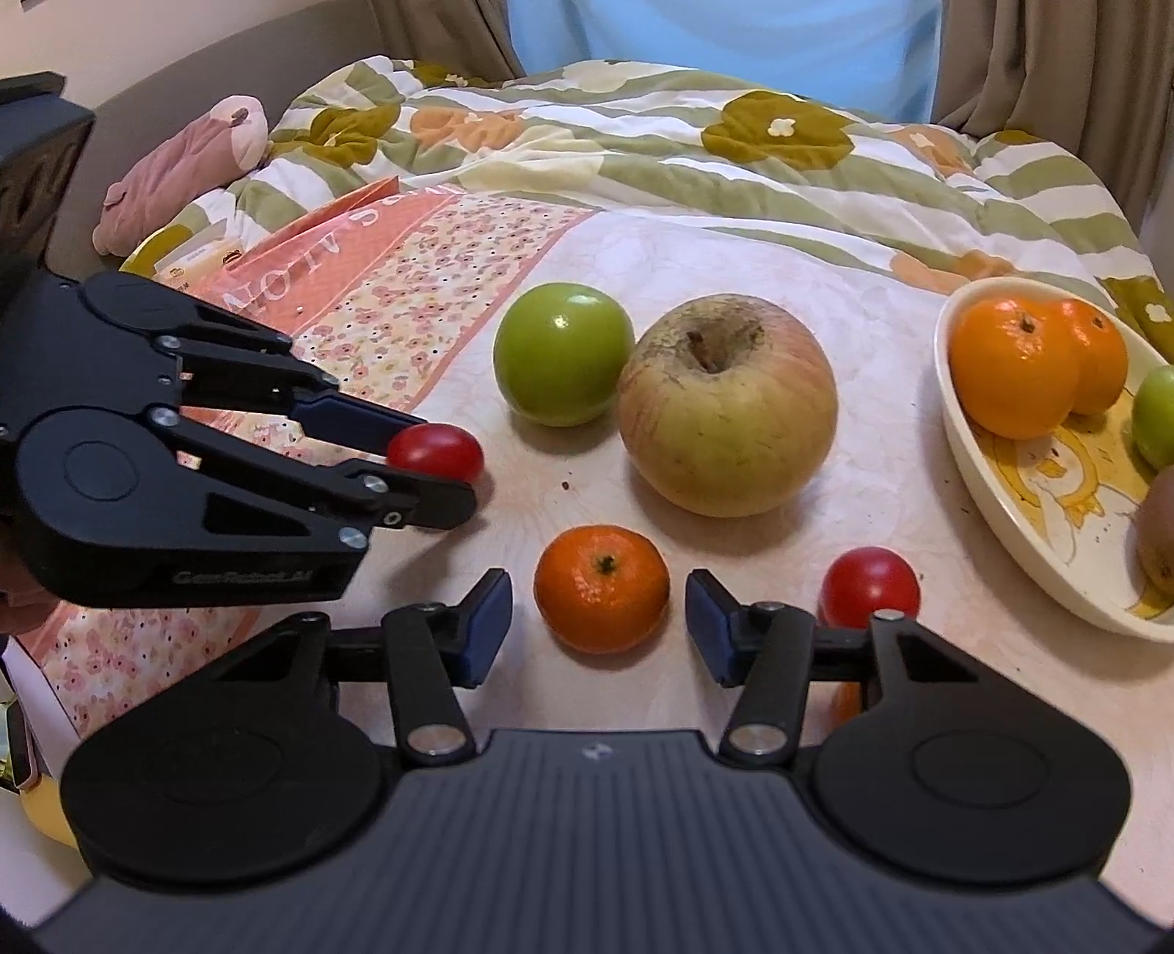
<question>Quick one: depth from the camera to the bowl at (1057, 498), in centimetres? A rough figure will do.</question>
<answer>About 17 cm</answer>
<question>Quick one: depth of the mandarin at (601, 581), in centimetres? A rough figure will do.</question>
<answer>About 15 cm</answer>
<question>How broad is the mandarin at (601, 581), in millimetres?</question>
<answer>About 39 mm</answer>
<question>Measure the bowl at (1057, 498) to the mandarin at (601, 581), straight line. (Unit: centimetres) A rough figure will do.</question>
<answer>About 19 cm</answer>
